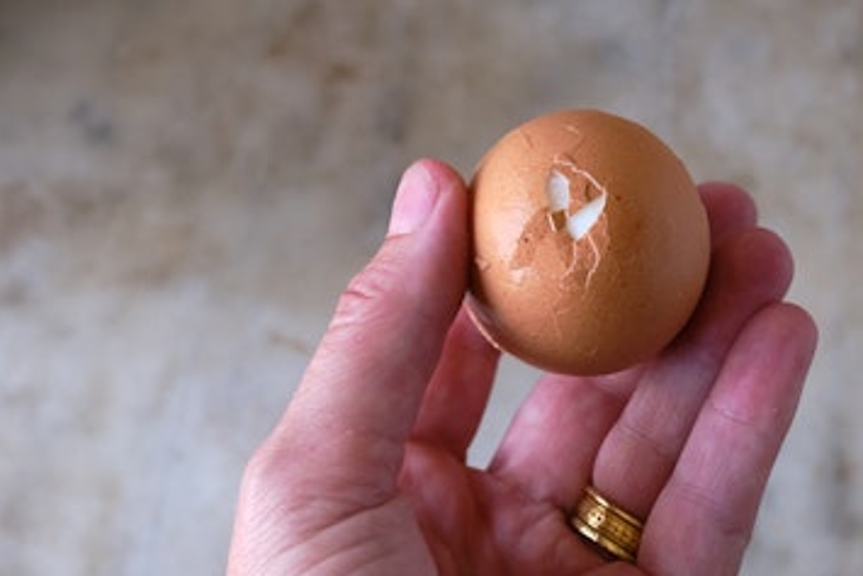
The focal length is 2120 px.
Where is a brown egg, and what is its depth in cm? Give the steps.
Position in the image: (584, 244)
Edges: (579, 110), (589, 373)
Apparent size = √((589 - 579)² + (373 - 110)²) = 263 px
Physical size ≈ 4.8 cm
Depth = focal length · physical size / apparent size = 2120 · 4.8 / 263 = 38.7 cm
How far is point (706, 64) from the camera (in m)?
0.51
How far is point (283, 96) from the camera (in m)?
0.50
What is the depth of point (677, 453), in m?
0.44
